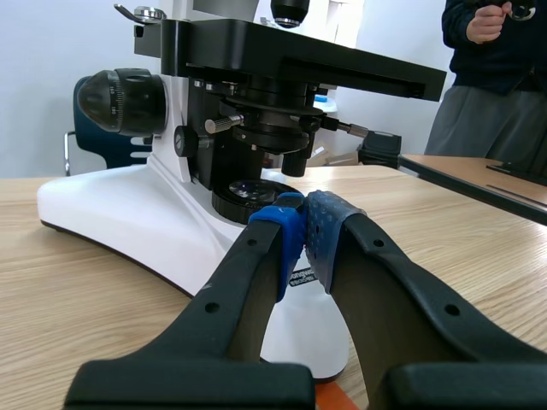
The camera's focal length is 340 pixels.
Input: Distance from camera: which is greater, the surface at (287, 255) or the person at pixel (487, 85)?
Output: the person at pixel (487, 85)
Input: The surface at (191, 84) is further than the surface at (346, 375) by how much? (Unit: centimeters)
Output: 3.8 centimeters
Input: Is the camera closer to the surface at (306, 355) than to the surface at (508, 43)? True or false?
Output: true
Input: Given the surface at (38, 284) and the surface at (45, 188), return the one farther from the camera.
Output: the surface at (45, 188)
